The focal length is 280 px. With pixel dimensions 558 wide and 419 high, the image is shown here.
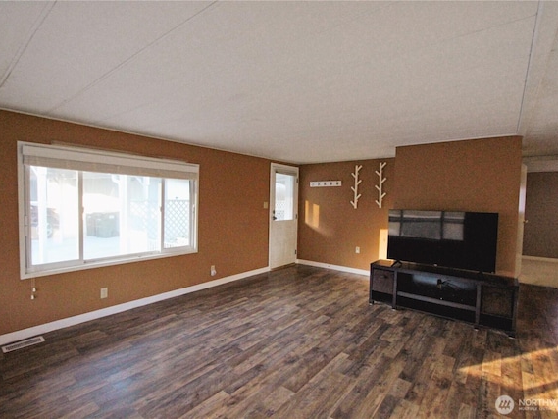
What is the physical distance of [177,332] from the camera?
2975 mm

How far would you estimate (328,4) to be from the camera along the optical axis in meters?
1.19

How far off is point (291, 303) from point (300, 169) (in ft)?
11.0

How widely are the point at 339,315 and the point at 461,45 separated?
3.00 meters

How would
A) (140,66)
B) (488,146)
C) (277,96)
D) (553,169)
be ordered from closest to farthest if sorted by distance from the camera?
(140,66) → (277,96) → (488,146) → (553,169)

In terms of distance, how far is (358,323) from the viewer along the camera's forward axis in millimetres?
3344

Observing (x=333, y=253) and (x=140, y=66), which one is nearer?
(x=140, y=66)

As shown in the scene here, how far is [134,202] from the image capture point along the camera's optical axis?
371 cm

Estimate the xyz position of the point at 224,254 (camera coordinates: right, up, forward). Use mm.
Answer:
(-953, -776, 4792)

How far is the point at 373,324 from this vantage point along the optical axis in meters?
3.33

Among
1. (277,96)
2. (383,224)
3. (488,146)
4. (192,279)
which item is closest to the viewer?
(277,96)

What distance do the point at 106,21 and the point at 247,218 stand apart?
13.3 feet

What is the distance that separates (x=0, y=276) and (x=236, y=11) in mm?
3207

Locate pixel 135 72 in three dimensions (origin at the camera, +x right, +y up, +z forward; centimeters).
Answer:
(-97, 93, 186)

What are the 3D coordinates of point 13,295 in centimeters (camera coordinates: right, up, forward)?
(-261, -85, 267)

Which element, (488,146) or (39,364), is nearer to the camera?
(39,364)

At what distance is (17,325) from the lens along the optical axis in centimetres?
270

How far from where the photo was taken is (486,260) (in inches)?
133

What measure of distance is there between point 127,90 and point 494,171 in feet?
13.5

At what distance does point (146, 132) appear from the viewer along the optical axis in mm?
3575

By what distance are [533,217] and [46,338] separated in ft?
32.3

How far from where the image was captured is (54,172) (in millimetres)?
2949

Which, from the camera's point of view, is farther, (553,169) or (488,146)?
(553,169)
